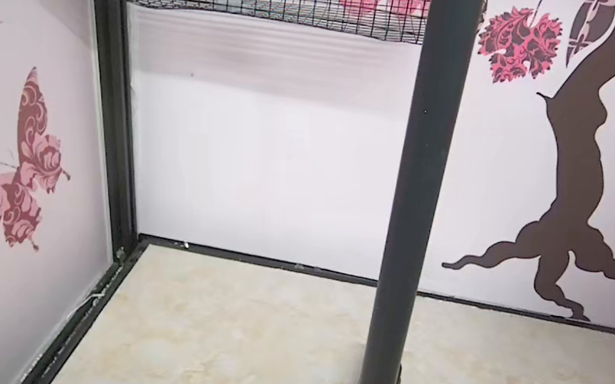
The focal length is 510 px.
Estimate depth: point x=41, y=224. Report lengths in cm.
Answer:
54.2 cm
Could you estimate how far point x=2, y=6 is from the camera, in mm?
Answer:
434 mm
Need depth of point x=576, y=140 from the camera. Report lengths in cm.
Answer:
65.9 cm
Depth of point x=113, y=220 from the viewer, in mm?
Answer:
701 mm
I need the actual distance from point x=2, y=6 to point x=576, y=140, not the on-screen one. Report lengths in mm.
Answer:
638 mm
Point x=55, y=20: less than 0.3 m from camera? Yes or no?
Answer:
no
